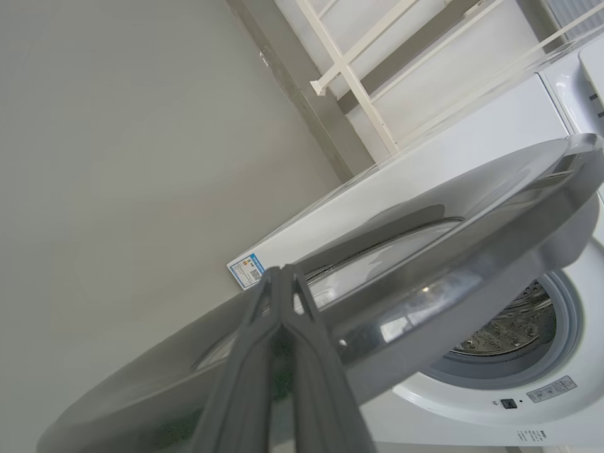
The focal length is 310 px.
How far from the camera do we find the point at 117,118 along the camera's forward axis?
2.151ft

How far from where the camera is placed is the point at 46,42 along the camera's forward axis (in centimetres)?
59.2

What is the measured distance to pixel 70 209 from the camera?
542 mm

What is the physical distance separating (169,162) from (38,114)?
259mm

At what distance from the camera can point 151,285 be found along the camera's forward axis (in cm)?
59.6

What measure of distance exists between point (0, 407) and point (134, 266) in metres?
0.275

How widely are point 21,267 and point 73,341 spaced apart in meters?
0.147

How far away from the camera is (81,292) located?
51.4 cm

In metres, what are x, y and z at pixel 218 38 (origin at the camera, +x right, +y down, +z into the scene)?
(-0.269, -0.603, 0.949)

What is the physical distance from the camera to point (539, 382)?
47.3 cm

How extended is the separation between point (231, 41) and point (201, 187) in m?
0.576

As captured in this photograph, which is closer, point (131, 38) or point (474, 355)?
point (474, 355)

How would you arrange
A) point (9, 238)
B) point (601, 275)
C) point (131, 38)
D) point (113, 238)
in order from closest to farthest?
point (601, 275)
point (9, 238)
point (113, 238)
point (131, 38)

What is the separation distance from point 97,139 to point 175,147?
6.54 inches

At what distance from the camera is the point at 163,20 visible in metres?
0.822

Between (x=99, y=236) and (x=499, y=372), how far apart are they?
74.2cm

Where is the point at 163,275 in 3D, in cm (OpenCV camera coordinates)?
(-28.3, 10.2, 62.0)

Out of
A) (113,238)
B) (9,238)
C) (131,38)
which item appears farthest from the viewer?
(131,38)

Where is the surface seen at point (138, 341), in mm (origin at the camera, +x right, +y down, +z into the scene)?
(-296, 209, 547)

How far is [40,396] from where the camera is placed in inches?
16.99

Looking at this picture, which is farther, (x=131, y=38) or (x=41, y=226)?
(x=131, y=38)

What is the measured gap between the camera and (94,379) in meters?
0.483

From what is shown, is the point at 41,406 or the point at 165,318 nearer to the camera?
the point at 41,406
